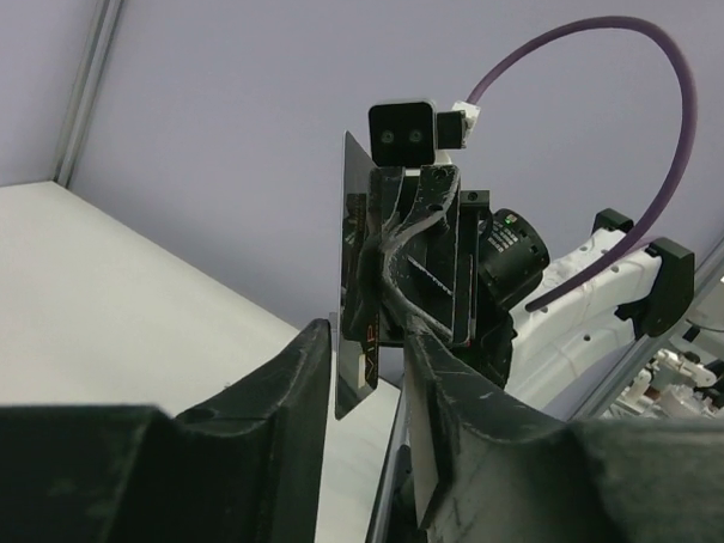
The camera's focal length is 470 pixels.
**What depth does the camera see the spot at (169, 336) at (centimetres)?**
61.5 cm

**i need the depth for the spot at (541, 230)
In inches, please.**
28.7 in

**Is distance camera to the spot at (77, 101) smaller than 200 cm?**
Yes

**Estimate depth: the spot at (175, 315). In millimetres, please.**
660 mm

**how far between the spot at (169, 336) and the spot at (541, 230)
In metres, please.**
0.567 m

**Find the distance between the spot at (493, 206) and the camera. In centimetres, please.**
73.2 cm

